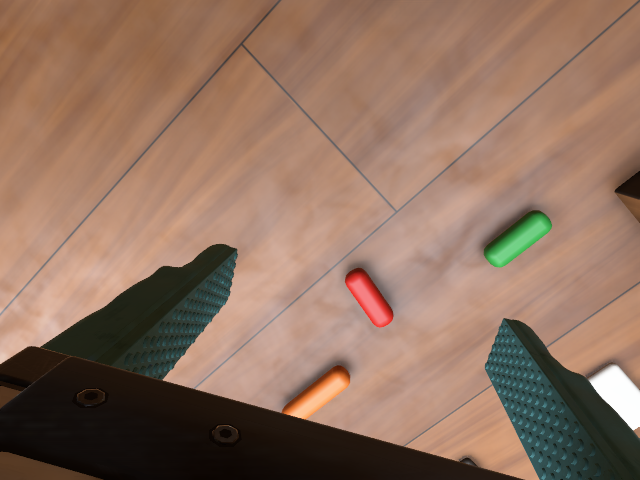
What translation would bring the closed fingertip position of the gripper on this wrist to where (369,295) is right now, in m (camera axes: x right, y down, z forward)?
(0.019, 0.013, 0.143)

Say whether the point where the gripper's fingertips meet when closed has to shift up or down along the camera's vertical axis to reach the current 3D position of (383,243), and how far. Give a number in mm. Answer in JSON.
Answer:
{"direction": "up", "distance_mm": 26}

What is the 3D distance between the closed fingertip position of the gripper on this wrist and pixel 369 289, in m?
0.144

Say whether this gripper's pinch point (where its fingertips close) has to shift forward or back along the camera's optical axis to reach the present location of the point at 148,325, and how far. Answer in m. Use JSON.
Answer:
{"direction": "back", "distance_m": 0.074}

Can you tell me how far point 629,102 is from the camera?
292 mm

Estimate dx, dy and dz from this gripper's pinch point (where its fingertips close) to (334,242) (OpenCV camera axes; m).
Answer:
(-0.006, -0.026, 0.152)

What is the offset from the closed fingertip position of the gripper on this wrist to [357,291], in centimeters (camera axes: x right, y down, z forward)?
(1.0, 1.0, 14.3)

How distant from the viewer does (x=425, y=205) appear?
0.322 metres

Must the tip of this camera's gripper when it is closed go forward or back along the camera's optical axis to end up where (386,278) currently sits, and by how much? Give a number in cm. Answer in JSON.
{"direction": "forward", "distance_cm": 15.7}

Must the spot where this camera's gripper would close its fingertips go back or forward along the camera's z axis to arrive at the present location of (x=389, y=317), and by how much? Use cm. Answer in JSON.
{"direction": "forward", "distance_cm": 14.8}

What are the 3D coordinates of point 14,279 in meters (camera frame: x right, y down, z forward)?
(-0.254, 0.033, 0.366)

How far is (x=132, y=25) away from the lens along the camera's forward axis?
0.304 metres

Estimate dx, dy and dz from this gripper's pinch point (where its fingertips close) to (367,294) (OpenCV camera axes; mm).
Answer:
(18, 12, 143)

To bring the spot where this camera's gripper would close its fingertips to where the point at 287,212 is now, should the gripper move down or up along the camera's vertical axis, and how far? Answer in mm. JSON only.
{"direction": "up", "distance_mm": 49}

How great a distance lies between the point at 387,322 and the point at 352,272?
0.046 m

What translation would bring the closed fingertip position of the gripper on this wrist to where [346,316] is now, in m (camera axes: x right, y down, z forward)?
(0.004, 0.033, 0.168)

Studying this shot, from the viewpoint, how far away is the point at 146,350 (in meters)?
0.109

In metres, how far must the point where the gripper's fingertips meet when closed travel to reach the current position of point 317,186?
0.158

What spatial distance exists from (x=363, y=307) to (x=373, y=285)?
0.060ft

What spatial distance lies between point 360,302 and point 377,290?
0.051 feet
